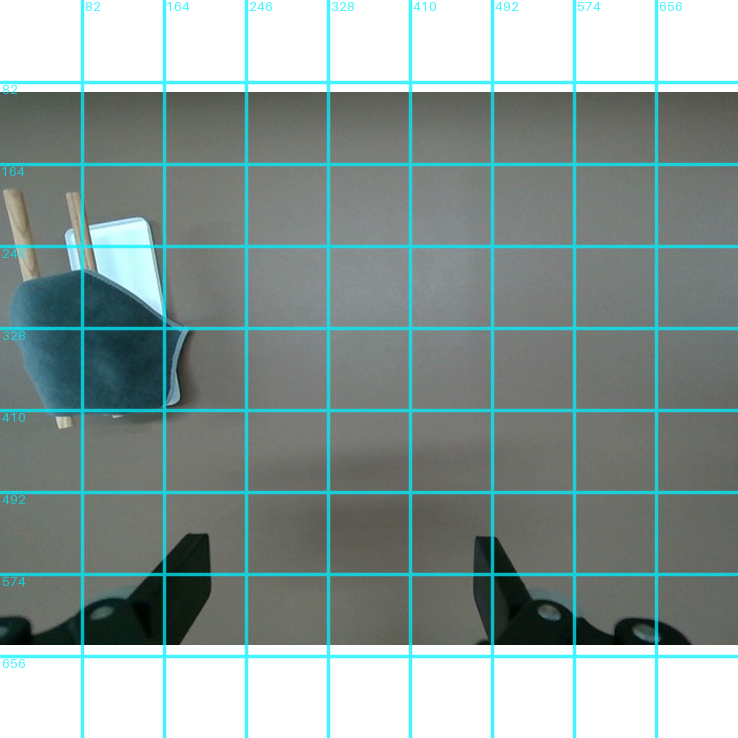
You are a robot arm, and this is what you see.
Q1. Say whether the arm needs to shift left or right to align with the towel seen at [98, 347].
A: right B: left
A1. B

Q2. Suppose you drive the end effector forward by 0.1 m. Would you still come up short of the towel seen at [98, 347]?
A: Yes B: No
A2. A

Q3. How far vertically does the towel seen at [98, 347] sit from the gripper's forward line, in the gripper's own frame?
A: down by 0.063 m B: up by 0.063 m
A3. B

